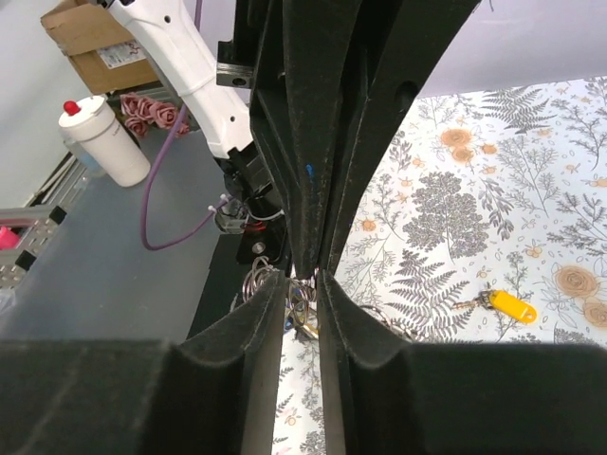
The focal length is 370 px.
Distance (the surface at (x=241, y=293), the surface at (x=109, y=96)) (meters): 0.734
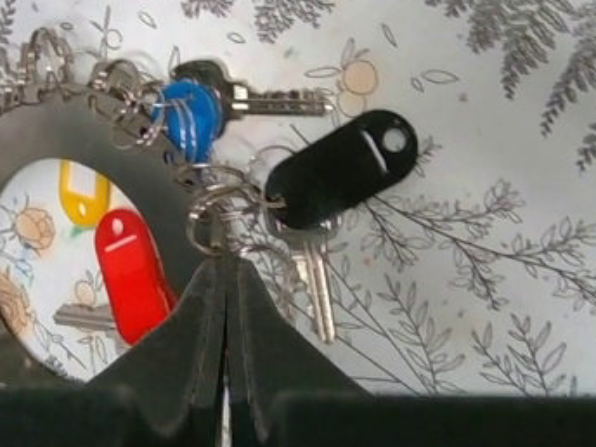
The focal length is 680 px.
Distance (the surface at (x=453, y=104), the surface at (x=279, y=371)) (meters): 0.120
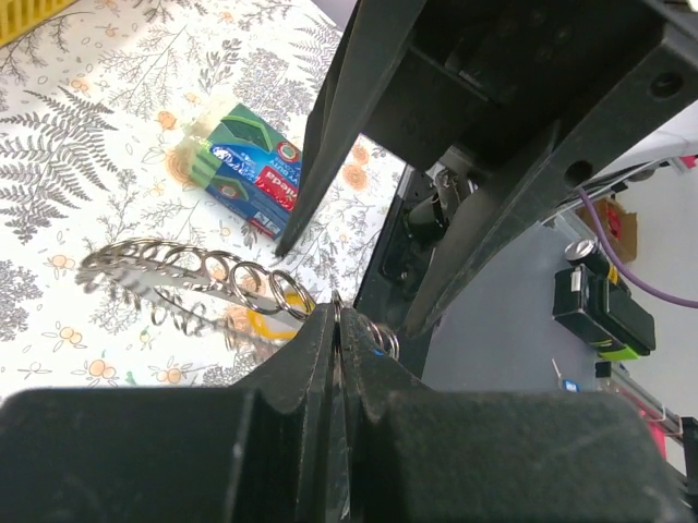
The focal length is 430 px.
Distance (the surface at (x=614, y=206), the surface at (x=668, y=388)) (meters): 1.130
